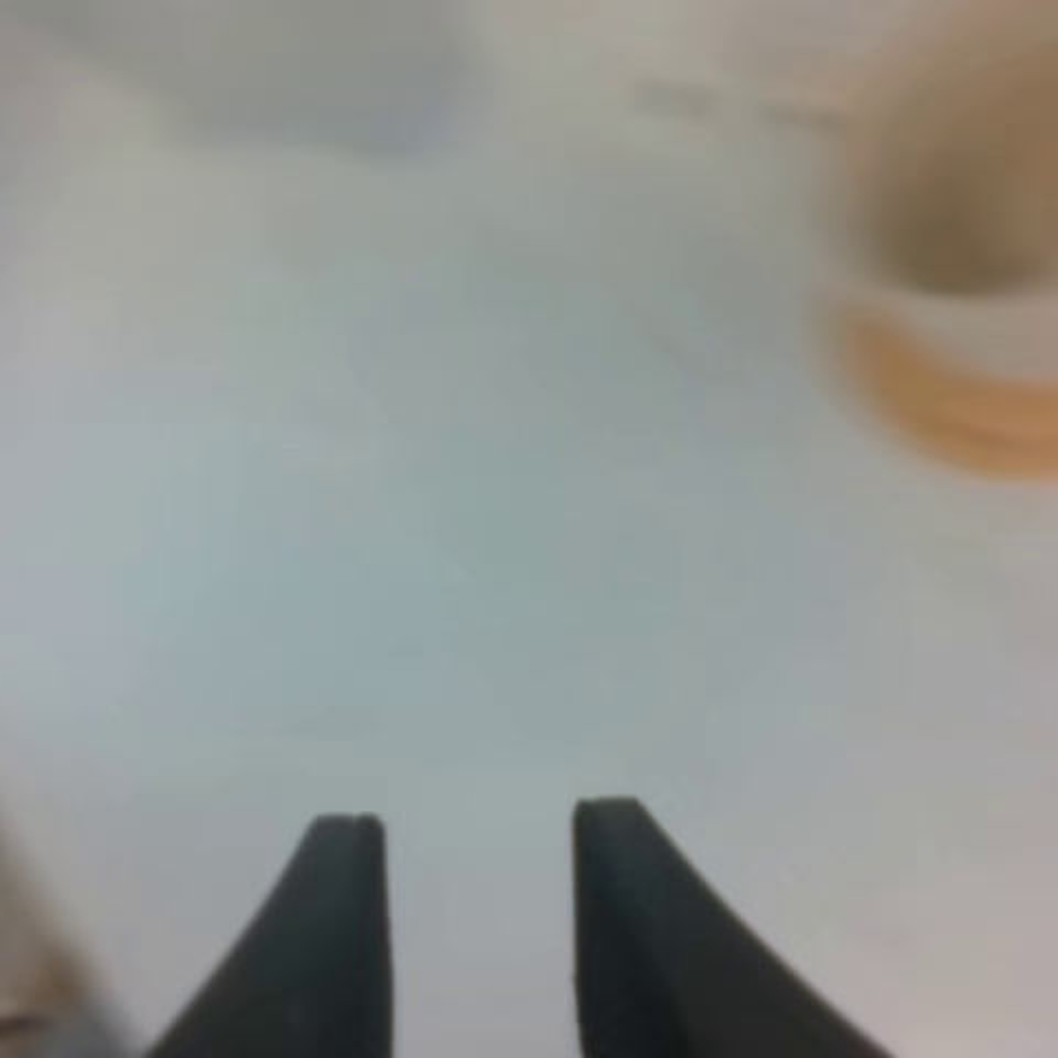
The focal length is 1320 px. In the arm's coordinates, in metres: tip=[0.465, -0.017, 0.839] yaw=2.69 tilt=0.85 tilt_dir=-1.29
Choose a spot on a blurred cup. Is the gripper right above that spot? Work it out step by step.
Blurred cup: pixel (1008, 263)
Spot straight below the gripper: (943, 841)
Error right in the image ≈ 0.018 m
Error up in the image ≈ 0.101 m
Image right, in the arm's axes = (cos(yaw), sin(yaw)) = (cos(2.69), sin(2.69)) = (-0.900, 0.436)
Image up, in the arm's axes = (-sin(yaw), cos(yaw)) = (-0.436, -0.900)
Move = error right × image right + error up × image up = 0.018 × (-0.900, 0.436) + 0.101 × (-0.436, -0.900) = (-0.060, -0.083) m
New position = tip + move = (0.465, -0.017) + (-0.060, -0.083) = (0.405, -0.100) m
Length of the move = √((-0.060)² + (-0.083)²) = 0.102 m
Lined up (within 0.02 m)? 0.102 ≥ 0.02, so no
